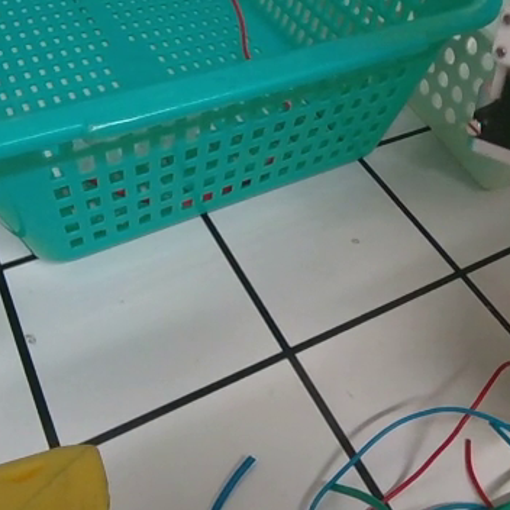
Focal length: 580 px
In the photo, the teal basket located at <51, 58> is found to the left of the gripper.
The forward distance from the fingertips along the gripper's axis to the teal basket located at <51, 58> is 31 centimeters.
